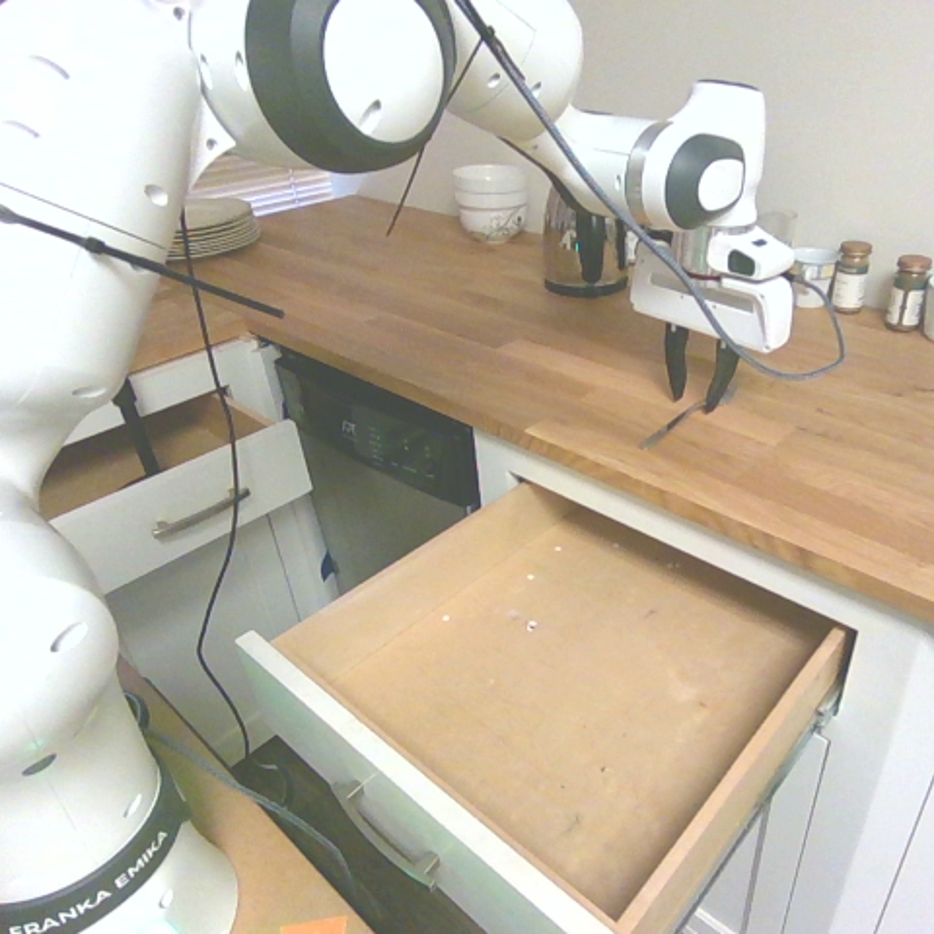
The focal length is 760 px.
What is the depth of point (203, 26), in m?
0.370
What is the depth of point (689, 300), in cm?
84.6
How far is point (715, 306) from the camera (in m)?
0.825
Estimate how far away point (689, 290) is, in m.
0.845
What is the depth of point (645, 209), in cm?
70.4
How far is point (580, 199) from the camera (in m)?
0.753
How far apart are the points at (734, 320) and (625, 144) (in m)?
0.218
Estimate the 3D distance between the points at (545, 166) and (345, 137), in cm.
38.1
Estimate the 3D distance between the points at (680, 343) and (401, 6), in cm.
57.5
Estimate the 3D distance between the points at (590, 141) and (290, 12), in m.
0.425
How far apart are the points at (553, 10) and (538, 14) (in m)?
0.019
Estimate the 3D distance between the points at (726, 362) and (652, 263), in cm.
14.1
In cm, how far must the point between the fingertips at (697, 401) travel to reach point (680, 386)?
2.9
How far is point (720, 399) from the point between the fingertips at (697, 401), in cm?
3.9
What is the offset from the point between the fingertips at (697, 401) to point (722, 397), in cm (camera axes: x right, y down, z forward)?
2.5, -0.2, -3.1
